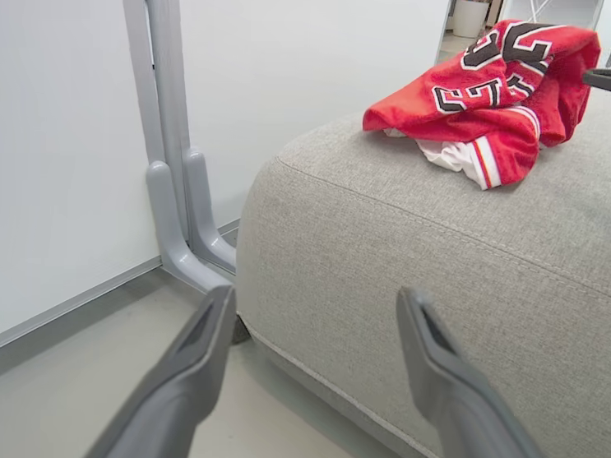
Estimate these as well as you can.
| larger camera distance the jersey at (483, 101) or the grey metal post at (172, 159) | The grey metal post. |
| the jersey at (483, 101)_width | 0.161 m. |
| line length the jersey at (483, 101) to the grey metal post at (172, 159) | 0.442 m. |
